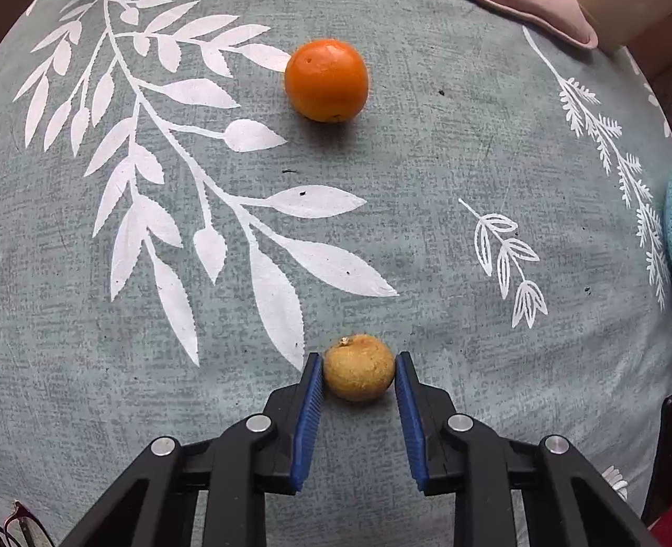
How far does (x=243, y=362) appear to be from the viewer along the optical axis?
123 millimetres

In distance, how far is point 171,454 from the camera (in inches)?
2.53

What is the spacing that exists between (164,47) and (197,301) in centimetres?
14.5

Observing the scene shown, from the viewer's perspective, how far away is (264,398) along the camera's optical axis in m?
0.12

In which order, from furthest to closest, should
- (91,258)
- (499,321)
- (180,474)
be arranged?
(499,321) → (91,258) → (180,474)

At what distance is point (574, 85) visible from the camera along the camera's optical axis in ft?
0.57

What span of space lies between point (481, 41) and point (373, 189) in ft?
0.49

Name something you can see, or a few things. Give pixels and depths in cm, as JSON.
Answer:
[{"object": "orange", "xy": [325, 79], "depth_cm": 11.3}, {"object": "small yellow-brown fruit", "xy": [358, 368], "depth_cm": 10.9}]

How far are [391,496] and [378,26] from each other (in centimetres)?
25.4

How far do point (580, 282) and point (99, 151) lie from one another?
0.28m

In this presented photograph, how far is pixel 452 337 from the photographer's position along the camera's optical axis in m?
0.14

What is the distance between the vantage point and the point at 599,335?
15.2 centimetres

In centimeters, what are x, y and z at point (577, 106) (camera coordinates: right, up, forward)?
(18.4, 13.3, 17.1)

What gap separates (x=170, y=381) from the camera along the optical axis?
116 millimetres

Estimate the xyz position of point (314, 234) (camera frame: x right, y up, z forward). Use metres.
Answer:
(-0.009, 0.016, 0.134)

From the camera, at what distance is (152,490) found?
5.2 cm

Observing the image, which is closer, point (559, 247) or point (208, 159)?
point (208, 159)

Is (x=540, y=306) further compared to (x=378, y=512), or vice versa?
(x=540, y=306)
